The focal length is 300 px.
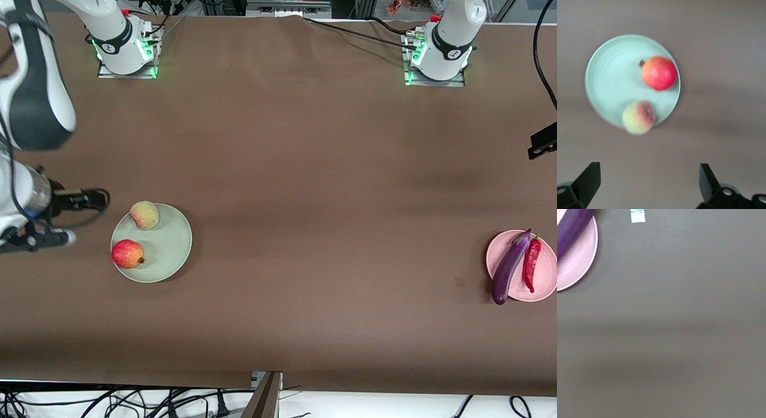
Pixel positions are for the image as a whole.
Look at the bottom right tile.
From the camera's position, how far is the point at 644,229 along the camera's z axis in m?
0.543

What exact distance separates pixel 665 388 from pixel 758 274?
0.283m

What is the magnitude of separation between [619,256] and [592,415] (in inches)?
12.72

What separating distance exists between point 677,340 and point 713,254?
0.174 meters

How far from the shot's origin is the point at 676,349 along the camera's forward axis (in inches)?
23.06

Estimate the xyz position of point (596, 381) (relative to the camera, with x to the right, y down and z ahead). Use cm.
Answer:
(-12.9, 13.5, 58.3)

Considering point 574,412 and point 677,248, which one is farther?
point 574,412

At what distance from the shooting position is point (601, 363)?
0.578 metres

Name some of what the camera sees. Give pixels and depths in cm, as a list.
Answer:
- small white tag (636, 214): 53.7 cm

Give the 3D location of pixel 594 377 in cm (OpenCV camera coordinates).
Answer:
(-13.3, 12.7, 58.1)

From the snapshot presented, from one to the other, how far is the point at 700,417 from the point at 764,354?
18.2cm

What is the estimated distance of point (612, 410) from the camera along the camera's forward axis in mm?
596

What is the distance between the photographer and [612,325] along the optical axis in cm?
56.7

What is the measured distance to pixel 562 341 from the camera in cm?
56.4

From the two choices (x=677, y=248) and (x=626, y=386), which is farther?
(x=626, y=386)

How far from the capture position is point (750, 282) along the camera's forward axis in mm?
576

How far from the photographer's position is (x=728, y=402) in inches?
24.17

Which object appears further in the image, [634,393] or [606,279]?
[634,393]
